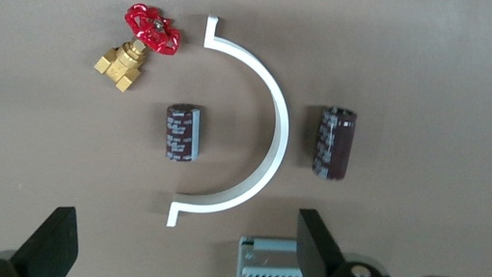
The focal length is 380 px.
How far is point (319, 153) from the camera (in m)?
0.343
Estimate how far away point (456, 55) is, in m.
0.339
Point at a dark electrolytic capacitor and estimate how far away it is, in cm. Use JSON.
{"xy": [337, 128], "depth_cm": 32.6}
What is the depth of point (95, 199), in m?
0.372
